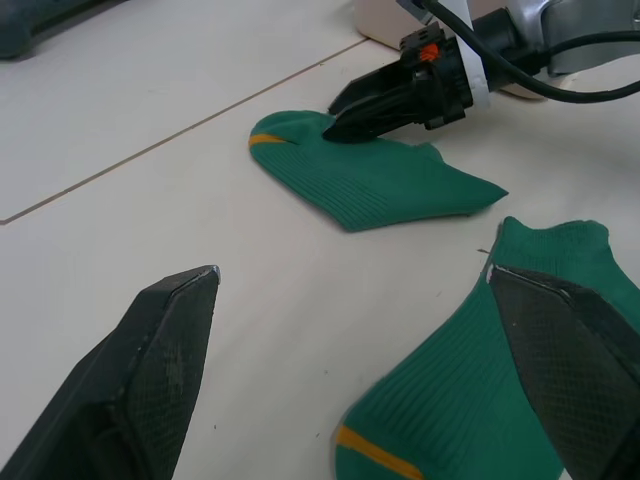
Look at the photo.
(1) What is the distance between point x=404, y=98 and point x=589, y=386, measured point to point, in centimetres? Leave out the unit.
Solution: 22.0
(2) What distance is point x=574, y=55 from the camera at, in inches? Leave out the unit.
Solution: 9.2
